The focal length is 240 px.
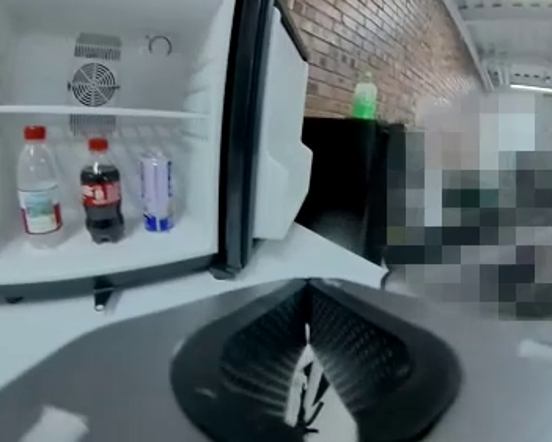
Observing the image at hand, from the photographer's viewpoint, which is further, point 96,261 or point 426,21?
point 426,21

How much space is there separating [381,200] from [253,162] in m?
0.491

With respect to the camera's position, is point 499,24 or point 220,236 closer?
point 220,236

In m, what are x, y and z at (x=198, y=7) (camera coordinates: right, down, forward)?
(-0.136, -0.333, 0.277)

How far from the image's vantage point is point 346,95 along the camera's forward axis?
0.991m

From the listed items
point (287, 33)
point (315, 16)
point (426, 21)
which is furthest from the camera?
point (426, 21)

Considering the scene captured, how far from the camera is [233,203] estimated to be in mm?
345

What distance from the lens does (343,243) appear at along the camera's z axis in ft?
2.701

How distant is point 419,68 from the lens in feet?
4.453

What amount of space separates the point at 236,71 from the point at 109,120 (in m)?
0.296

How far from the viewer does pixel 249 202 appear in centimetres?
34.7

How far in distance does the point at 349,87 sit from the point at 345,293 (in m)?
1.154

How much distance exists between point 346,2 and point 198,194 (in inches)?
43.65

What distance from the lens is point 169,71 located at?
407 millimetres

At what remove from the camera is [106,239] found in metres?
0.348

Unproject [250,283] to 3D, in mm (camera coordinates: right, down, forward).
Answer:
(-43, 107, 411)

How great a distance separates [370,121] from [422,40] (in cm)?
149.7

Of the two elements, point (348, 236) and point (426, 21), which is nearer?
point (348, 236)

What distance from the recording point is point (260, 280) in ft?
1.379

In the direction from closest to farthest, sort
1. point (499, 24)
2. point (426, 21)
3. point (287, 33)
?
point (287, 33)
point (426, 21)
point (499, 24)

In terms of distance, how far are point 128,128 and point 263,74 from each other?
31.0 cm

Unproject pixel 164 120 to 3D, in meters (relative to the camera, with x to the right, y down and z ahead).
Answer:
(-0.239, -0.200, 0.445)

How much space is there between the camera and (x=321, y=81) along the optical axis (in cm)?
86.7
